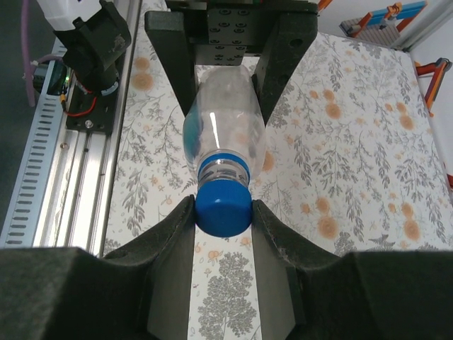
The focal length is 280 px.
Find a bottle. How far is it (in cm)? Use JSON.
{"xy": [224, 137], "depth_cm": 16.6}
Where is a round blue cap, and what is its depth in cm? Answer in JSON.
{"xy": [224, 200], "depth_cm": 13.5}
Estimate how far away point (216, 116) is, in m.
0.173
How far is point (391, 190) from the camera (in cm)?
58.2
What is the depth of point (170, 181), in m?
0.466
